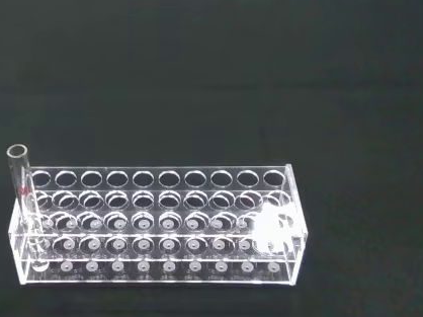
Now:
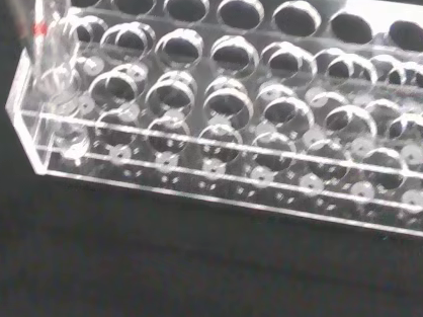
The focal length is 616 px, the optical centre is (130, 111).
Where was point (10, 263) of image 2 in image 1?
out of view
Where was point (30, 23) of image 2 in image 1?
[20, 188]
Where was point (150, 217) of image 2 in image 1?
[87, 296]
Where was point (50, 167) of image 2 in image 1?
[28, 277]
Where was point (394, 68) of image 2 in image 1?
[198, 198]
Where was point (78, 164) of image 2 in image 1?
[44, 273]
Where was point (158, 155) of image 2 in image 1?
[87, 256]
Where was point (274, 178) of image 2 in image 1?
[149, 262]
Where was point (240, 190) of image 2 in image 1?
[134, 274]
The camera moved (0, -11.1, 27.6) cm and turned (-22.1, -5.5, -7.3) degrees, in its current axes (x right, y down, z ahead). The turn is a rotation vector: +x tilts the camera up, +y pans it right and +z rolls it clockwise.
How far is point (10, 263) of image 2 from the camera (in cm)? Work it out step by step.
In image 1: out of view, so can't triangulate
Estimated depth ≈ 29.8 cm
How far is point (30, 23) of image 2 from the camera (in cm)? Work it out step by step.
In image 1: (20, 188)
Lens distortion: small
Corrected for the turn = (20, 188) rotated by (22.1, 5.5, 7.3) degrees = (85, -64)
Disparity in y = -64 - 23 = -87 px
Pixels from centre = -64 - 111 = -175 px
Depth = (focal length × move down - pixels from centre × move ahead) / disparity = (616 × (-11.1) - (-175) × 27.6) / (-87) = (-6837.6 - (-4830)) / (-87) = -2007.6 / (-87) = 23.1 cm
